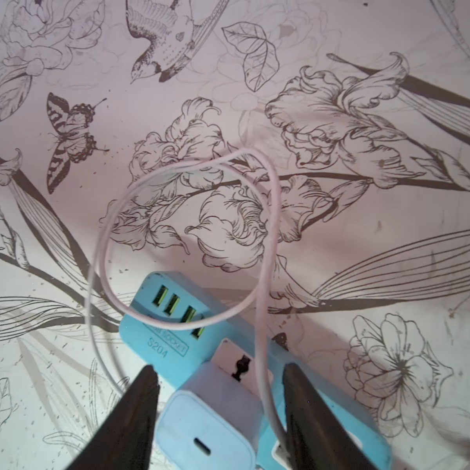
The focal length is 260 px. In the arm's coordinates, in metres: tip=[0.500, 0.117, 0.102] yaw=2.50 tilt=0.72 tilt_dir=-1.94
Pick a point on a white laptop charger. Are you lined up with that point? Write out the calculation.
White laptop charger: at (211, 415)
Going straight down, the gripper lands at: (244, 350)
Gap right in the picture ≈ -0.008 m
Gap up in the picture ≈ -0.017 m
Picture right, in the arm's axes = (cos(yaw), sin(yaw)) = (cos(2.50), sin(2.50)) = (-0.801, 0.598)
Picture up, in the arm's axes = (-sin(yaw), cos(yaw)) = (-0.598, -0.801)
Move = gap right × picture right + gap up × picture up = -0.008 × (-0.801, 0.598) + (-0.017) × (-0.598, -0.801) = (0.017, 0.009) m
Goal = tip + move = (0.500, 0.117) + (0.017, 0.009) = (0.517, 0.126) m
Length of the move = √(0.017² + 0.009²) = 0.019 m
Lined up (within 0.02 m)? 0.019 < 0.02, so yes
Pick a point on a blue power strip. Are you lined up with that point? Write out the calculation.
Blue power strip: at (159, 333)
Going straight down, the gripper lands at: (244, 350)
Gap right in the picture ≈ -0.052 m
Gap up in the picture ≈ 0.006 m
Picture right, in the arm's axes = (cos(yaw), sin(yaw)) = (cos(2.50), sin(2.50)) = (-0.801, 0.598)
Picture up, in the arm's axes = (-sin(yaw), cos(yaw)) = (-0.598, -0.801)
Move = gap right × picture right + gap up × picture up = -0.052 × (-0.801, 0.598) + 0.006 × (-0.598, -0.801) = (0.038, -0.036) m
Goal = tip + move = (0.500, 0.117) + (0.038, -0.036) = (0.538, 0.081) m
Length of the move = √(0.038² + (-0.036)²) = 0.052 m
Lined up (within 0.02 m)? 0.052 ≥ 0.02, so no
